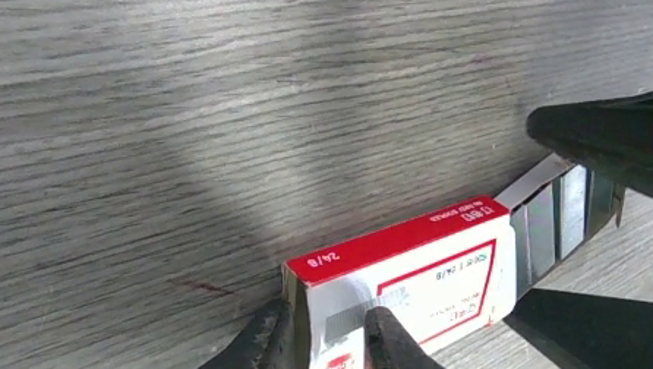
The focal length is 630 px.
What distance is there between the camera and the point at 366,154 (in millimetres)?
146

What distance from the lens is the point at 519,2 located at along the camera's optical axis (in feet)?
0.517

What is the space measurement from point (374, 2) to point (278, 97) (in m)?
0.028

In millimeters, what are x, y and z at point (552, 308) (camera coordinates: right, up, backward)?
(73, -40, -200)

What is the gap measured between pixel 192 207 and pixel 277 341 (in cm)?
3.1

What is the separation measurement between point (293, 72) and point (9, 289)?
0.211 feet

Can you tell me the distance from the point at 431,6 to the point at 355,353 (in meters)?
0.082

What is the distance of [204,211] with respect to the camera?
12.5cm

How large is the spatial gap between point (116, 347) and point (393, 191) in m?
0.074

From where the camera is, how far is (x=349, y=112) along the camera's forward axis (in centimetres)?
13.7

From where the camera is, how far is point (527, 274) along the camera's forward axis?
194 millimetres

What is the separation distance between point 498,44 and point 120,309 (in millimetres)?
108

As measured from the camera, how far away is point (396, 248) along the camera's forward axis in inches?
5.99

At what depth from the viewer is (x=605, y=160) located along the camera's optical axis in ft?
0.507

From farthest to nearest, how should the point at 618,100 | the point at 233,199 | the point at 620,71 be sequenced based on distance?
the point at 620,71 > the point at 618,100 > the point at 233,199

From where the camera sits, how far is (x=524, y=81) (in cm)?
17.2

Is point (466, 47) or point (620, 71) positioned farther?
point (620, 71)

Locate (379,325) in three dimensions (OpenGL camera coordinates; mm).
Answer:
(10, -27, -119)

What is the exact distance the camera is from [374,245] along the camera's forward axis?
0.500 ft

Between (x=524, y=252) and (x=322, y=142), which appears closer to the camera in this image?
(x=322, y=142)

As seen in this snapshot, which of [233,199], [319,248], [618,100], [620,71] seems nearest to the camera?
[233,199]

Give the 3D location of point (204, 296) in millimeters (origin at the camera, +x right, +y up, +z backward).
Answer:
(-26, -24, -133)

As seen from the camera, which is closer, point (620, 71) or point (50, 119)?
point (50, 119)
